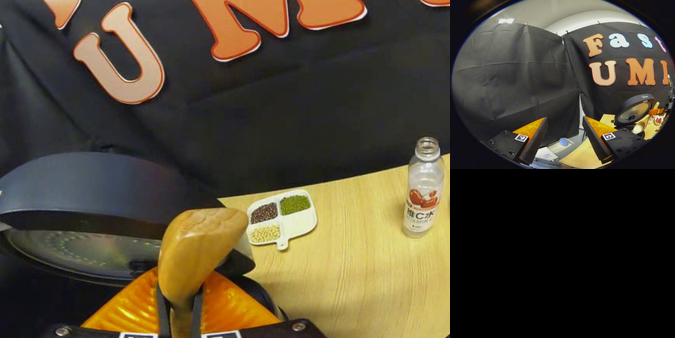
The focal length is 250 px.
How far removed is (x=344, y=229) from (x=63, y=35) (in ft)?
3.158

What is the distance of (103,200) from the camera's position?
0.104 metres

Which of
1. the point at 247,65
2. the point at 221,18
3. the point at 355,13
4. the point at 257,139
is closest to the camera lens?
the point at 355,13

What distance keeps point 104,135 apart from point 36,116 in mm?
282

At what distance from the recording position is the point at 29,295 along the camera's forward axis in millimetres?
625

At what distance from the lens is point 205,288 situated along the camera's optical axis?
11.1 centimetres

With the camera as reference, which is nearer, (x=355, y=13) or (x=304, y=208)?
(x=355, y=13)

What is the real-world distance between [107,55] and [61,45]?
222 millimetres

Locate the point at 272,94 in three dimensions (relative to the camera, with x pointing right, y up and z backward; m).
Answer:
(0.116, 0.191, -0.546)

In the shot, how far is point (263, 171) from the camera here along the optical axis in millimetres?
696

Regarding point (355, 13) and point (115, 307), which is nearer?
point (115, 307)

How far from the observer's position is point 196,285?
4.08 inches

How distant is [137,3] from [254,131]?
0.470 m

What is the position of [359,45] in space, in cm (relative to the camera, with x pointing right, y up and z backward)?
(29.7, 27.7, -40.7)

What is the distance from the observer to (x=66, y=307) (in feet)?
2.367

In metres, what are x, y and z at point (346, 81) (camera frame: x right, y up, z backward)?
(0.275, 0.206, -0.469)

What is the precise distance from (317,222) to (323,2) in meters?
0.519

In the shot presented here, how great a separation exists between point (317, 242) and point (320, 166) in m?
0.249

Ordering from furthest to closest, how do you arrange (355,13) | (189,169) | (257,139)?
(189,169)
(257,139)
(355,13)

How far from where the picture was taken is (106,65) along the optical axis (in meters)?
0.593

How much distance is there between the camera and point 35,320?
55.9 cm

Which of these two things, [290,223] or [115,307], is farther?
[290,223]

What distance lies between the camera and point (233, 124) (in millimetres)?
627
